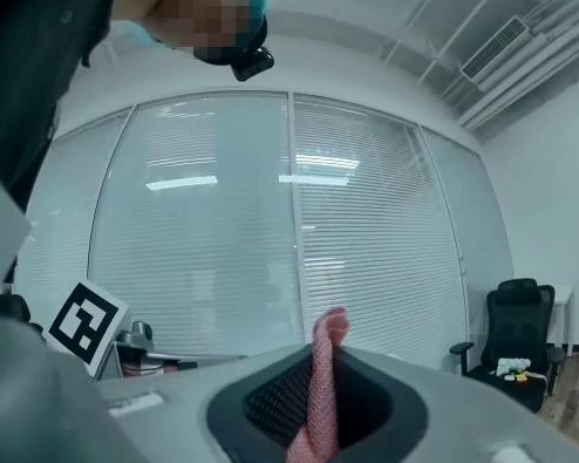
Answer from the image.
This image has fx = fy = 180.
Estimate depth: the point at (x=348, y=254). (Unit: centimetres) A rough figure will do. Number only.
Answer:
80
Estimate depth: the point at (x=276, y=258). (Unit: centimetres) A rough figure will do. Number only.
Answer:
76
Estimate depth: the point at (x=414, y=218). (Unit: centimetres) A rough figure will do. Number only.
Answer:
91
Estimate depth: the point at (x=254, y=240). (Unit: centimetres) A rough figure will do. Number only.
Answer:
78
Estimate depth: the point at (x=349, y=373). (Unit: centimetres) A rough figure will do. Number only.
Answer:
6
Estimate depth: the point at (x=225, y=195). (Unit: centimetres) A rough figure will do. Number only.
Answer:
82
